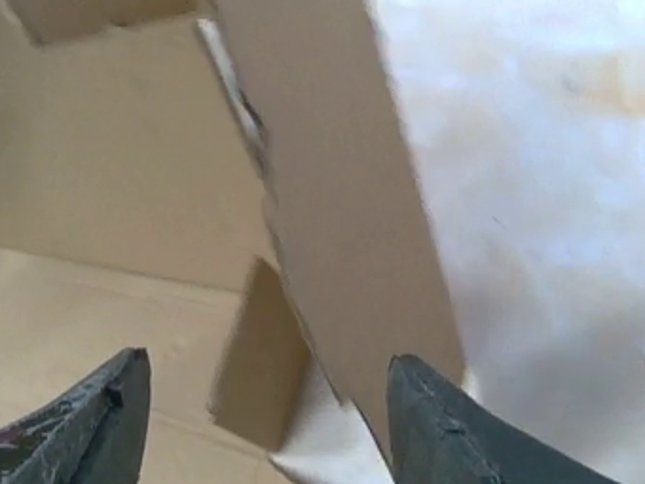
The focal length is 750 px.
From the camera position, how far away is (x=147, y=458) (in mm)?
300

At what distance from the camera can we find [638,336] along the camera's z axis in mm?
228

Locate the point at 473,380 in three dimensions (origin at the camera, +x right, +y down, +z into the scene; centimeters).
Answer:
(5.0, 4.6, 24.8)

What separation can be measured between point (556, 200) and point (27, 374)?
0.252m

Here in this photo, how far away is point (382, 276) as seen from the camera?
0.180m

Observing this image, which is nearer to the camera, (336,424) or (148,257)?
(336,424)

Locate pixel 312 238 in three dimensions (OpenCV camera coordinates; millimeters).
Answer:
(-2, -1, 161)

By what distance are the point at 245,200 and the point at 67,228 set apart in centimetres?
12.3

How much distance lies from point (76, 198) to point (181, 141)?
0.087m

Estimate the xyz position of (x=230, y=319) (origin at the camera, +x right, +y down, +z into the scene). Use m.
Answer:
(-0.038, 0.032, 0.307)

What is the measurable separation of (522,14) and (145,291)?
0.654ft

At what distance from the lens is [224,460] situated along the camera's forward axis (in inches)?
11.07

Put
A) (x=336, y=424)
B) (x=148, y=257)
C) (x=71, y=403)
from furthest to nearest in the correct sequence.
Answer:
(x=148, y=257)
(x=336, y=424)
(x=71, y=403)

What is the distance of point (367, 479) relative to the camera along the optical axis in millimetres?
250

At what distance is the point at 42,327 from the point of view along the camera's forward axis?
35.8 centimetres

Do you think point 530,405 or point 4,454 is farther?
point 530,405

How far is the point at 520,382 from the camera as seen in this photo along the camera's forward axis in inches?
9.44

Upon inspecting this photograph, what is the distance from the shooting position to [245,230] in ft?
0.921

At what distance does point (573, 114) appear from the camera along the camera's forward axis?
274 millimetres

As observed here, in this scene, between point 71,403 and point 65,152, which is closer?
point 71,403

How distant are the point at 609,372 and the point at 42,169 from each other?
24.0cm

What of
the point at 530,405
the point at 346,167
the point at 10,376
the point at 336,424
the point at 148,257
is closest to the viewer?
the point at 346,167

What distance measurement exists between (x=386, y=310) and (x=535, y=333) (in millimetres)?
83
